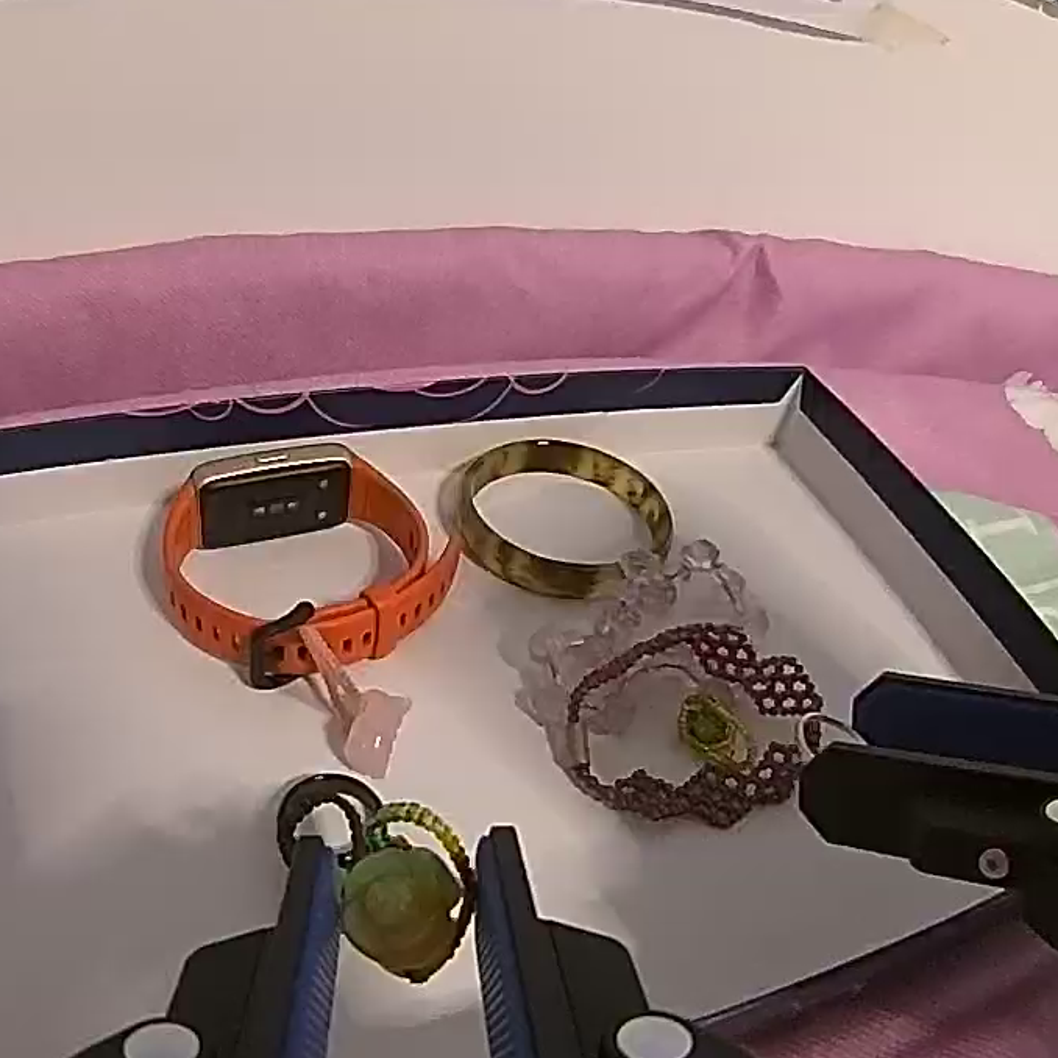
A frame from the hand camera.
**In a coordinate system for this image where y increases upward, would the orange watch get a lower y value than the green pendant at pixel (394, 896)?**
no

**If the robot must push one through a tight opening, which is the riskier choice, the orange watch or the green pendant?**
the orange watch

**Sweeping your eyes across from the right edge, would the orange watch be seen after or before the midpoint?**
after

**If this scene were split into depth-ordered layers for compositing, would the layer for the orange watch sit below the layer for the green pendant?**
yes

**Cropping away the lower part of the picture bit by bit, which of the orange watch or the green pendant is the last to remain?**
the orange watch

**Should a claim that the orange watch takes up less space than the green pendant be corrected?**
yes

